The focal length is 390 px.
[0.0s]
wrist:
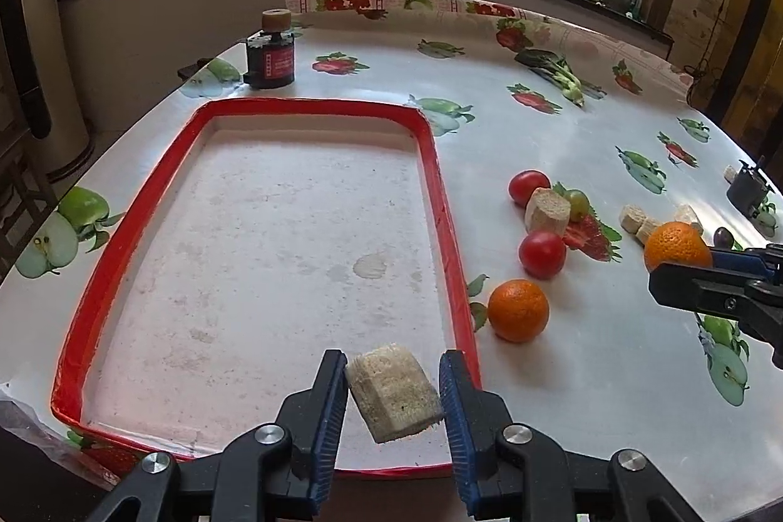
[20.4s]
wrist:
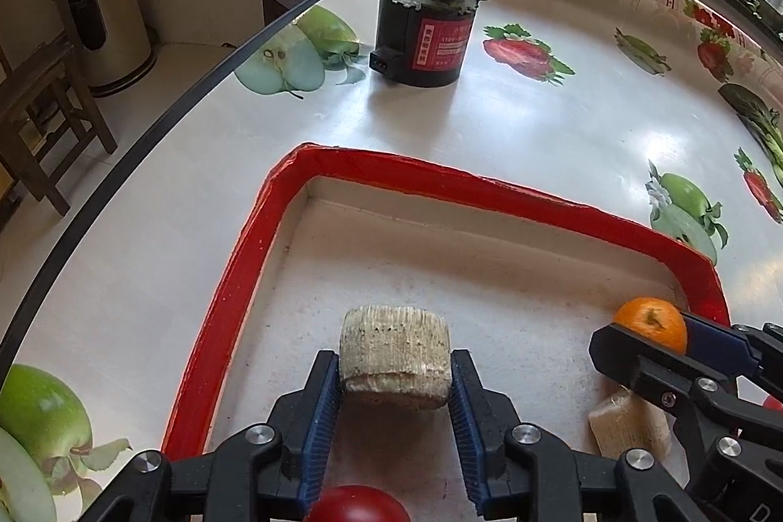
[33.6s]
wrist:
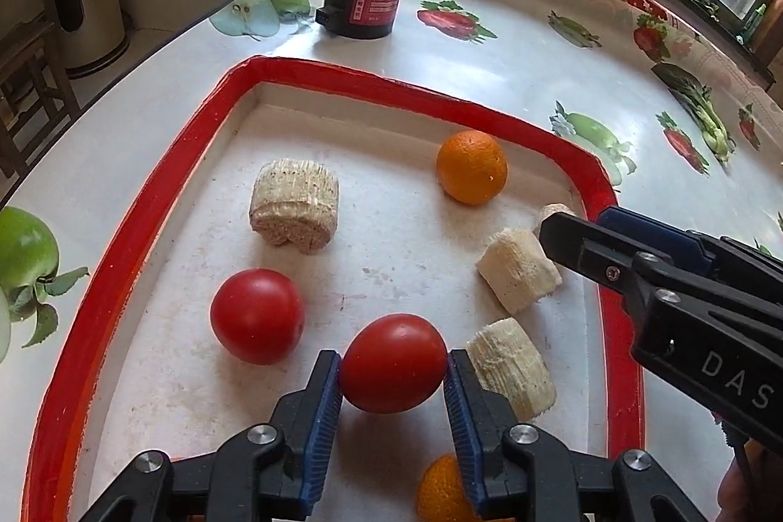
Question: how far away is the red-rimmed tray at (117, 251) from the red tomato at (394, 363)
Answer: roughly 4.0 inches

